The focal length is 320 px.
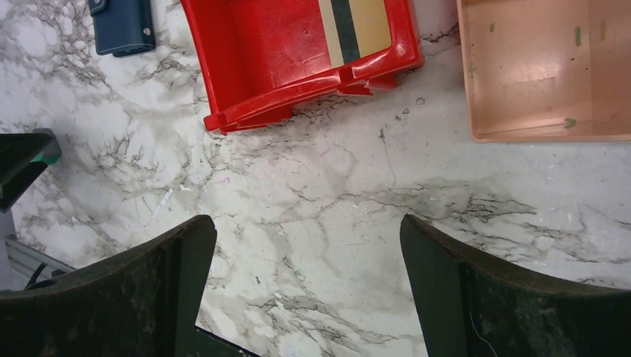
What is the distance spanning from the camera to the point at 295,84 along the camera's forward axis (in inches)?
6.99

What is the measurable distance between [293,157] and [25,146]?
1.101 ft

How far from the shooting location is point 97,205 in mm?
450

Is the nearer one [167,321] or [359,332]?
[167,321]

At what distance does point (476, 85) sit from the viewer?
0.200 meters

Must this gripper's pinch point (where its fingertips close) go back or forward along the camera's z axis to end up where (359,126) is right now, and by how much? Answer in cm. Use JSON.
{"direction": "forward", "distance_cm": 9.6}

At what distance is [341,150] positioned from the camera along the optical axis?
25.6 centimetres

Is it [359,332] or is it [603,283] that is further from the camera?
[359,332]

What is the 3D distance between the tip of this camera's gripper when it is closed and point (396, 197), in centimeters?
11.3

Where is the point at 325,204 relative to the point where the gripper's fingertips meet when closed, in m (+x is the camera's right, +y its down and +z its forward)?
(0.012, 0.001, 0.124)

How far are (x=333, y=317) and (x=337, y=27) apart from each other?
0.790 ft

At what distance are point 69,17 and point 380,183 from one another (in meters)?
0.434

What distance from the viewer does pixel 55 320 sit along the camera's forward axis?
2.34 inches

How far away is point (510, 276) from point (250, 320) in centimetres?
32.2

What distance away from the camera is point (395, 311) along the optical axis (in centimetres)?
26.1

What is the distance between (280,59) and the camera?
0.262 metres

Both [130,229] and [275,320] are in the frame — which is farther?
[130,229]

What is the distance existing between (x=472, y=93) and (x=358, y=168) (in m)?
0.096

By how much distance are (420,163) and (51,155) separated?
0.519 meters

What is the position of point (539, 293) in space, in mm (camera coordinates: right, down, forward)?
(39, 20, 57)

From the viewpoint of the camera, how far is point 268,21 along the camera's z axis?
10.22 inches

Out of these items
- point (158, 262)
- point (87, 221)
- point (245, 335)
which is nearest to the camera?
point (158, 262)

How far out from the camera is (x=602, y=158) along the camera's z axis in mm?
181

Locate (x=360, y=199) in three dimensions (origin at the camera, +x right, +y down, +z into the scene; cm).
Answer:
(3.4, 1.5, 25.7)

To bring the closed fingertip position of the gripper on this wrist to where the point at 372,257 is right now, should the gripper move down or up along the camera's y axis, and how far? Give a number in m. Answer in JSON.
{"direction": "down", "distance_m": 0.044}

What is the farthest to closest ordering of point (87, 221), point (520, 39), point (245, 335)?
point (87, 221)
point (245, 335)
point (520, 39)

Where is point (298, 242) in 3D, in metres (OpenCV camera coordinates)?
(-0.017, 0.057, 0.294)
